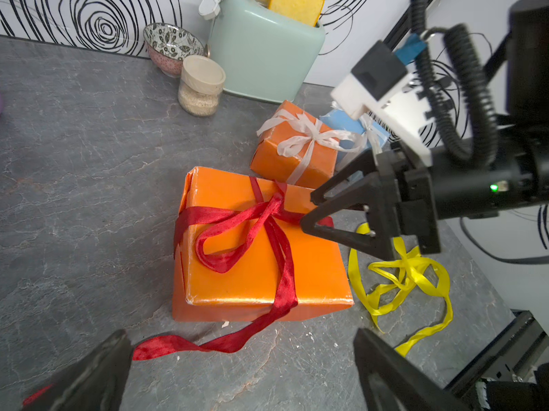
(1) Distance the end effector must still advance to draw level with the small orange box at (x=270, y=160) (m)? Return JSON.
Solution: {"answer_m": 0.332}
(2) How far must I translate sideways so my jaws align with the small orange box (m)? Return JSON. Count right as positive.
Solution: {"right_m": 0.052}
